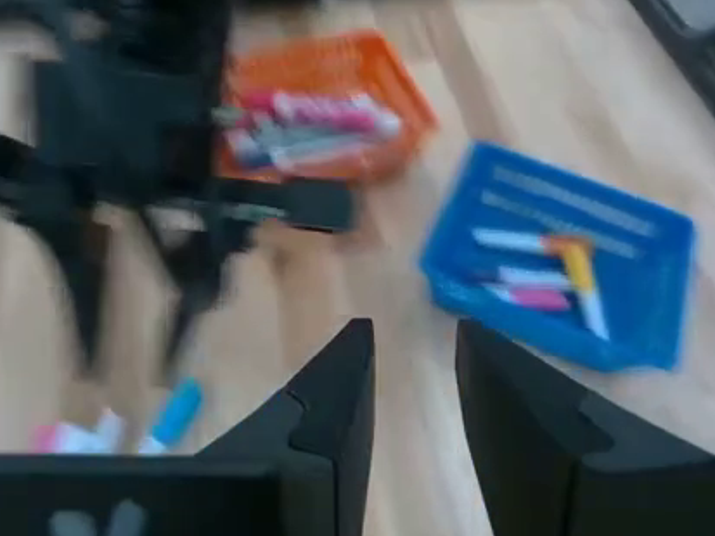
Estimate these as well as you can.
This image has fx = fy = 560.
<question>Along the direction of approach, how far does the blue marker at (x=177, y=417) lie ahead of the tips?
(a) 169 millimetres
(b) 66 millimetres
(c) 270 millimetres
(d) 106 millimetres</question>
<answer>a</answer>
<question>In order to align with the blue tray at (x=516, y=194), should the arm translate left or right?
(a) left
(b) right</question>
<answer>b</answer>
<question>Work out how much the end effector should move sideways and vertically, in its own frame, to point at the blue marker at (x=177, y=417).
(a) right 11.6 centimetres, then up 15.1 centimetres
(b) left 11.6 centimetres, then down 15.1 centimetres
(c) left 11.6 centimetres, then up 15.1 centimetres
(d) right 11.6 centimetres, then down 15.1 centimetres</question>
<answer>b</answer>
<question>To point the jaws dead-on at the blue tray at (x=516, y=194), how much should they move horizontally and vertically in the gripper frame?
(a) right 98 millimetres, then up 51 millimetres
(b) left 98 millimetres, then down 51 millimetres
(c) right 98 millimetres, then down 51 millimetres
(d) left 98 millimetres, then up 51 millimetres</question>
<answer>c</answer>
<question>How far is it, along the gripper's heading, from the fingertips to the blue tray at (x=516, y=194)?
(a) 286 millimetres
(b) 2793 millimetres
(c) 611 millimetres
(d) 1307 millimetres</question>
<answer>a</answer>
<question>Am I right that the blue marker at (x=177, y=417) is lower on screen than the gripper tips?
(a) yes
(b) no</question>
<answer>a</answer>
